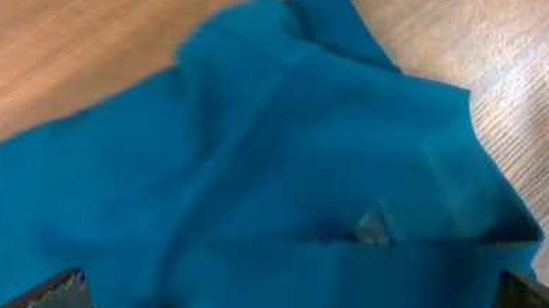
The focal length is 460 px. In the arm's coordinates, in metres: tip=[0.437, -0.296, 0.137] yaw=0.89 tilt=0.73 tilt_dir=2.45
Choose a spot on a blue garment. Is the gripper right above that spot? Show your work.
Blue garment: at (196, 191)
Spot straight below the gripper: (289, 273)
Gap right in the picture ≈ -0.047 m
Gap up in the picture ≈ 0.040 m
Picture right, in the arm's axes = (cos(yaw), sin(yaw)) = (cos(0.89), sin(0.89)) = (0.629, 0.777)
Picture up, in the arm's axes = (-sin(yaw), cos(yaw)) = (-0.777, 0.629)
Move = gap right × picture right + gap up × picture up = -0.047 × (0.629, 0.777) + 0.040 × (-0.777, 0.629) = (-0.061, -0.011) m
Target = tip + move = (0.437, -0.296) + (-0.061, -0.011) = (0.376, -0.307) m
Length of the move = √((-0.061)² + (-0.011)²) = 0.062 m
Lined up (within 0.02 m)? 0.062 ≥ 0.02, so no
